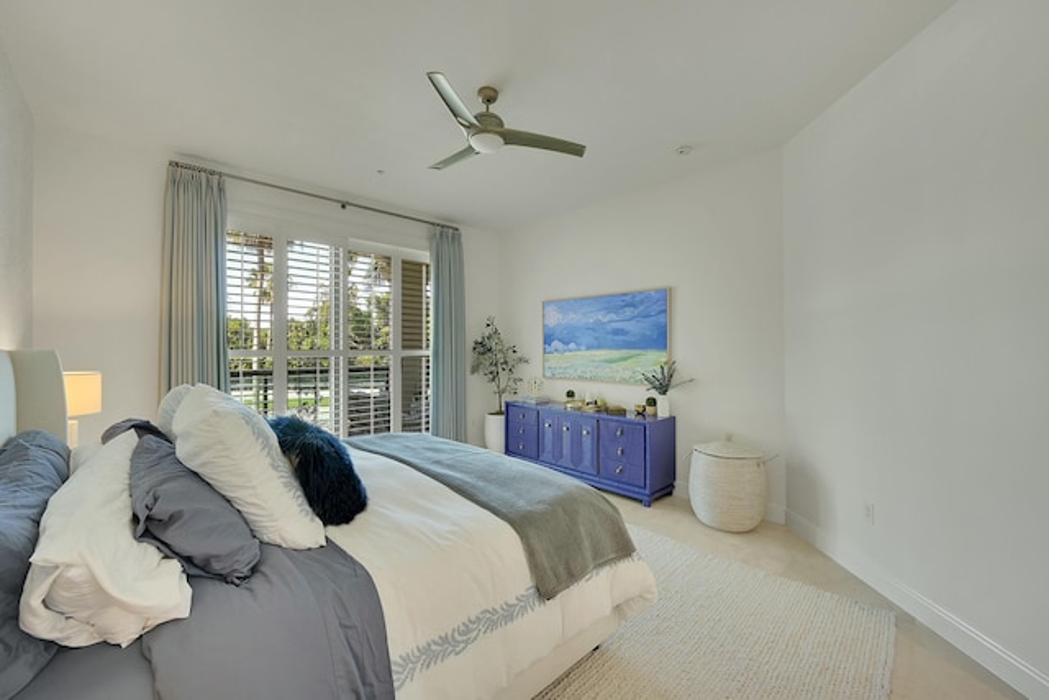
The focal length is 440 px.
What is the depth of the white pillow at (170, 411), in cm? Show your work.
Edges: (189, 384), (168, 439)
Real size ≈ 23.7 cm
Size in pixels = √((189 - 168)² + (439 - 384)²) = 59 px
Depth = focal length × real size / size in pixels = 440 × 23.7 / 59 = 176.7 cm
